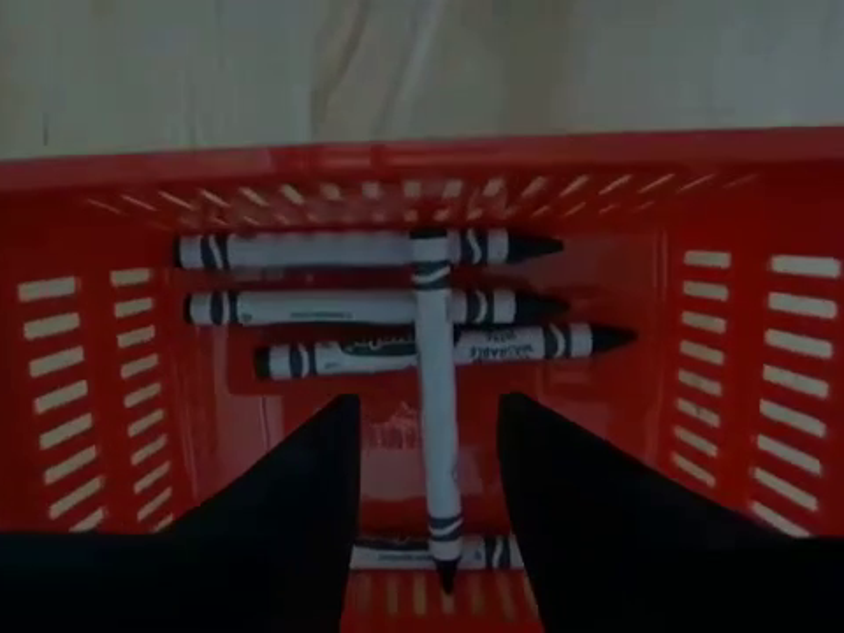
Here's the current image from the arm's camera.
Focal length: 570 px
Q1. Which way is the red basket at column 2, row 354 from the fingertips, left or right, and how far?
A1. left 0.073 meters

